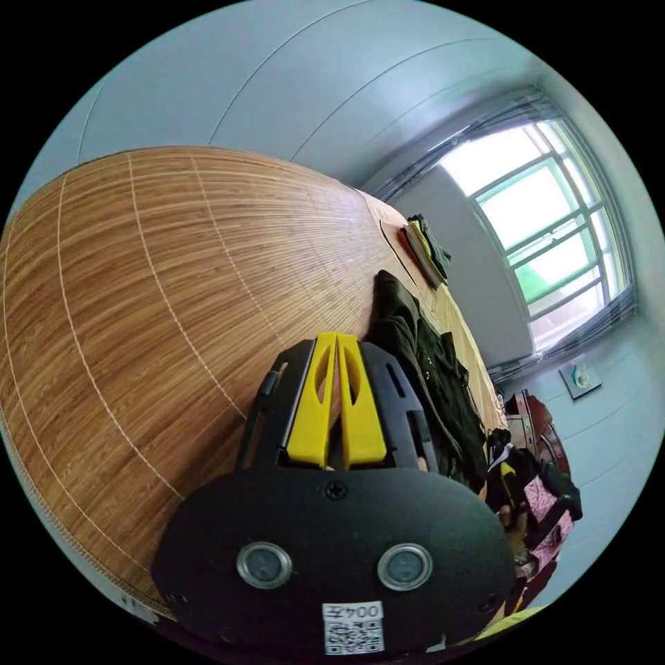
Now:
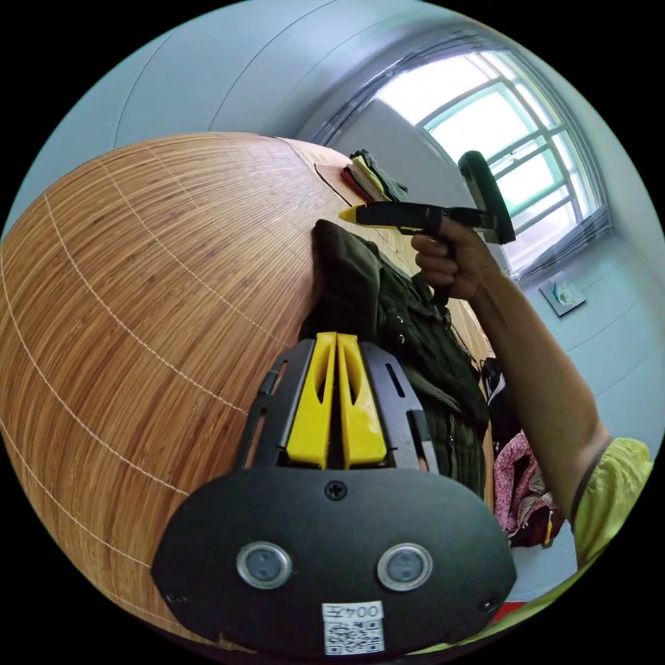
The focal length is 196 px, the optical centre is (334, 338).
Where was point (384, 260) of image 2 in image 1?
[421, 314]
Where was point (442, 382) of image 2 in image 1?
[451, 425]
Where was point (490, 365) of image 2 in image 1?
[497, 435]
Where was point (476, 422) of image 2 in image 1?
[474, 476]
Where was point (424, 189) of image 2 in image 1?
[465, 260]
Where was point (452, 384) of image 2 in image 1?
[460, 431]
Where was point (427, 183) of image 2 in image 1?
[470, 255]
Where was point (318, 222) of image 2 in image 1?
[378, 271]
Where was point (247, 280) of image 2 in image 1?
[330, 296]
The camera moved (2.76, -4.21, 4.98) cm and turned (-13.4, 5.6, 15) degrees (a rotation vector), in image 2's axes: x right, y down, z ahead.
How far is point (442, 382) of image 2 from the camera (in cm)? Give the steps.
Match in image 1: (451, 425)
Lens distortion: too large to triangulate
Depth: about 27.2 cm
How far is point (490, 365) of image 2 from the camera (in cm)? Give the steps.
Match in image 1: (497, 435)
Lens distortion: too large to triangulate
Depth: about 71.5 cm
